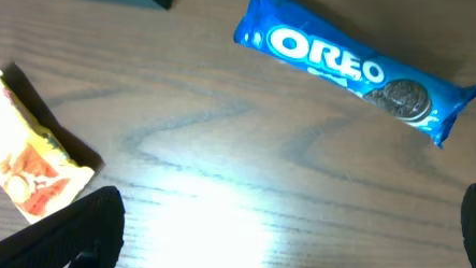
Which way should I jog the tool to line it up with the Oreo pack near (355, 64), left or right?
right
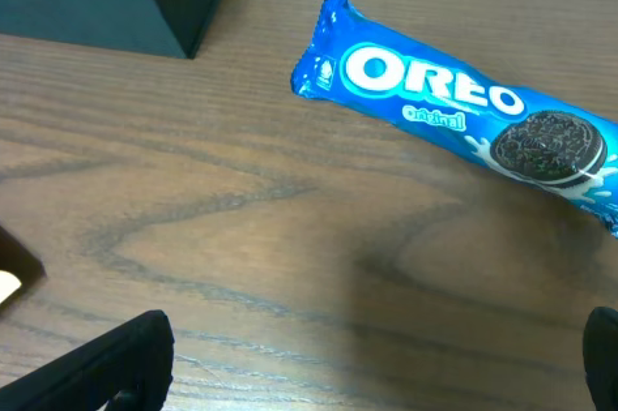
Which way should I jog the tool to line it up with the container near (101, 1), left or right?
left
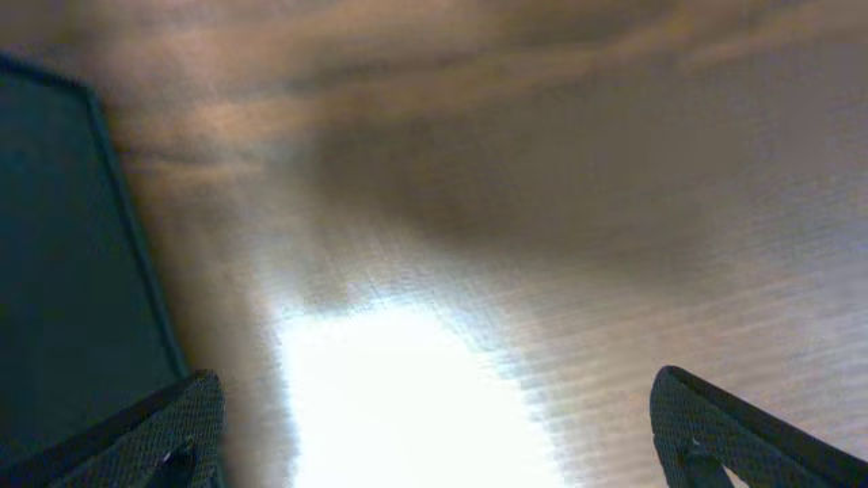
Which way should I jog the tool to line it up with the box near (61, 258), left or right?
left
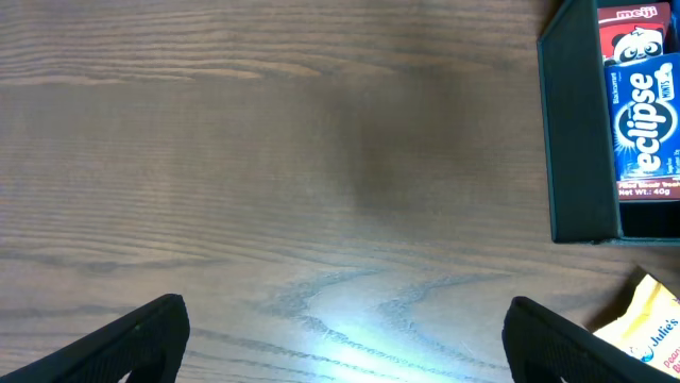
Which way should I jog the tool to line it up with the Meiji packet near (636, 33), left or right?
right
